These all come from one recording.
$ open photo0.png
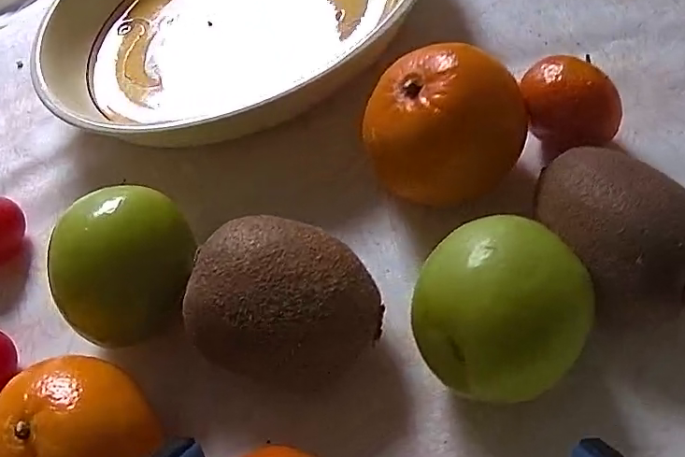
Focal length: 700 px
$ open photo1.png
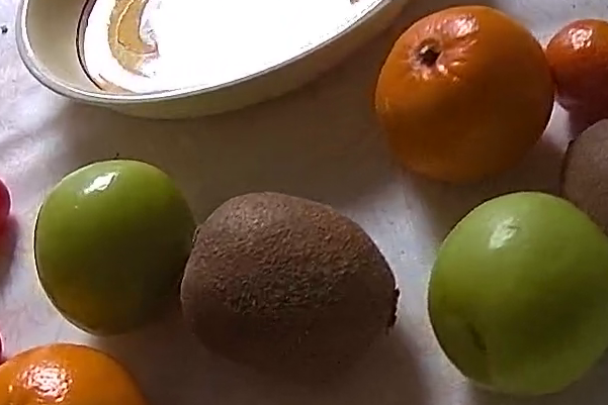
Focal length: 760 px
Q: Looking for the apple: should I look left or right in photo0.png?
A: left
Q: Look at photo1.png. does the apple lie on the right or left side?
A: left
